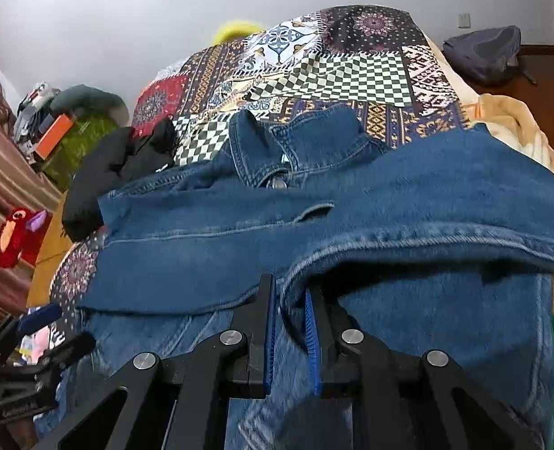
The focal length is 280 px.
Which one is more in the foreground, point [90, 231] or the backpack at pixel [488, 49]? Point [90, 231]
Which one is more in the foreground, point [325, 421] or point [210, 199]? Point [325, 421]
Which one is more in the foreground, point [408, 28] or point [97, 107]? Point [408, 28]
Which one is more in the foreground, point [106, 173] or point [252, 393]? Point [252, 393]
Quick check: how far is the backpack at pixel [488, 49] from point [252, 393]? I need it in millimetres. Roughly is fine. 1494mm
